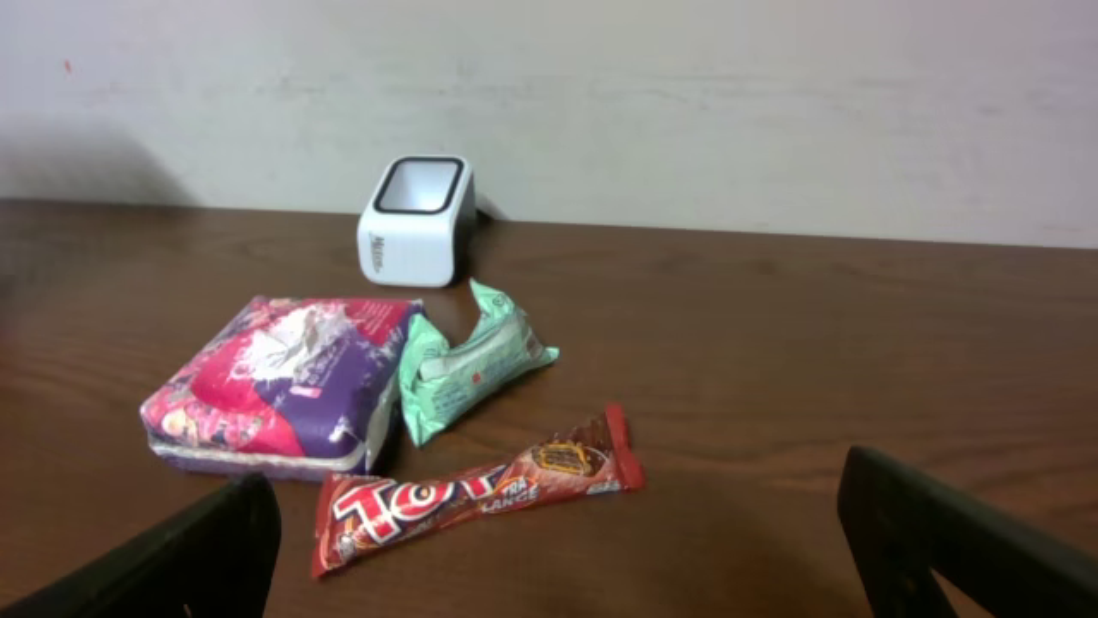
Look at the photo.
- Tell me how wide the purple pack @ 277,402 is. [mm]
= 126
- If you stretched a string from the green pack @ 448,378 straight to the purple pack @ 277,402, how long would it be, in mm?
= 92
